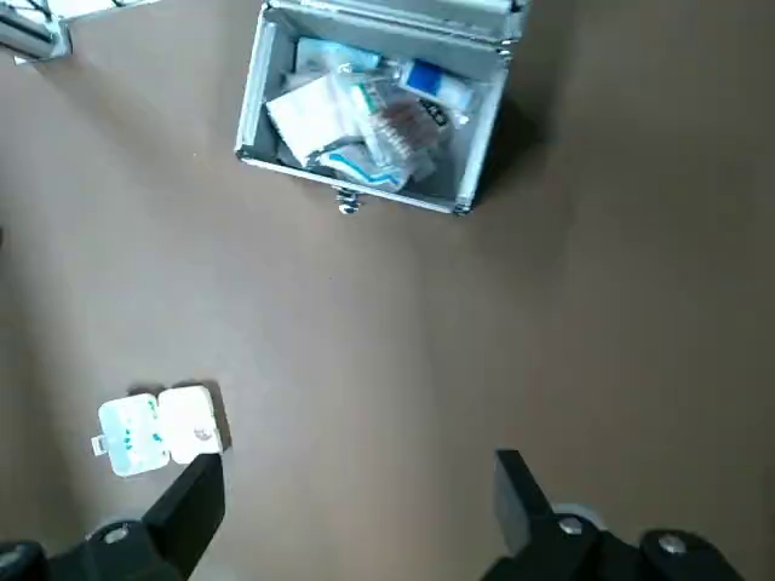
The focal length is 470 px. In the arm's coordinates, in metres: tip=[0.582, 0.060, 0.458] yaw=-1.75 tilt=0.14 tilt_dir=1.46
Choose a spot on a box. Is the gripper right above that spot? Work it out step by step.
Box: pixel (469, 36)
Spot straight below the gripper: (434, 291)
Gap right in the picture ≈ 0.039 m
Gap up in the picture ≈ 0.255 m
Picture right, in the arm's axes = (cos(yaw), sin(yaw)) = (cos(-1.75), sin(-1.75)) = (-0.178, -0.984)
Picture up, in the arm's axes = (-sin(yaw), cos(yaw)) = (0.984, -0.178)
Move = gap right × picture right + gap up × picture up = 0.039 × (-0.178, -0.984) + 0.255 × (0.984, -0.178) = (0.244, -0.084) m
Target = tip + move = (0.582, 0.060) + (0.244, -0.084) = (0.826, -0.024) m
Distance to move = √(0.244² + (-0.084)²) = 0.258 m
Lined up (within 0.02 m)? 0.258 ≥ 0.02, so no
